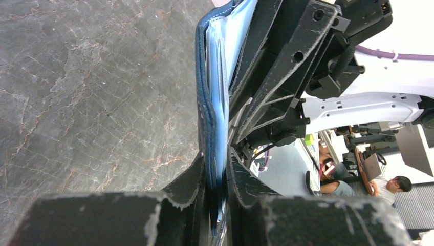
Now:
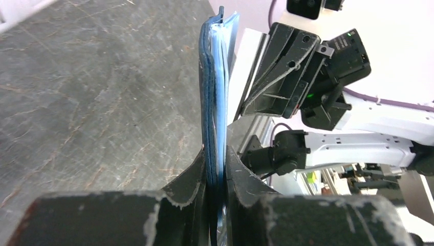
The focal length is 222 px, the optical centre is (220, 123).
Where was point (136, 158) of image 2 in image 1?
[115, 153]
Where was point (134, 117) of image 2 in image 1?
[105, 105]
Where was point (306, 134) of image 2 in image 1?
[303, 101]
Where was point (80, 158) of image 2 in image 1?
[42, 166]
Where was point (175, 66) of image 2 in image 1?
[149, 37]
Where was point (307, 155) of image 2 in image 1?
[306, 125]
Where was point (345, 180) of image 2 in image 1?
[342, 137]
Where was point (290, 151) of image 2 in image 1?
[289, 124]
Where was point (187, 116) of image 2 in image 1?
[171, 95]
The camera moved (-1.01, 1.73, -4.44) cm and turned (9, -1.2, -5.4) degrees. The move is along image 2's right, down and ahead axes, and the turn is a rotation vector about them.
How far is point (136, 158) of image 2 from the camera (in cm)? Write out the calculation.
In image 1: (115, 153)
Lens distortion: small
Without the rotation = (115, 153) rotated by (-9, 1.2, 5.4) degrees = (113, 179)
Parallax in x = 113 − 136 = -23 px
Pixels from centre = 113 − 220 = -107 px
Depth = (focal length × move right − pixels from centre × move ahead) ÷ parallax = (222 × (-1.01) − (-107) × (-4.44)) ÷ (-23) = (-224.22 − 475.08) ÷ (-23) = -699.3 ÷ (-23) = 30.4 cm
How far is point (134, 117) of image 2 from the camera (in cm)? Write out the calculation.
In image 1: (105, 105)
Lens distortion: small
Without the rotation = (105, 105) rotated by (-9, 1.2, 5.4) degrees = (112, 130)
Parallax in x = 112 − 134 = -22 px
Pixels from centre = 112 − 220 = -108 px
Depth = (focal length × move right − pixels from centre × move ahead) ÷ parallax = (222 × (-1.01) − (-108) × (-4.44)) ÷ (-22) = (-224.22 − 479.52) ÷ (-22) = -703.74 ÷ (-22) = 32.0 cm
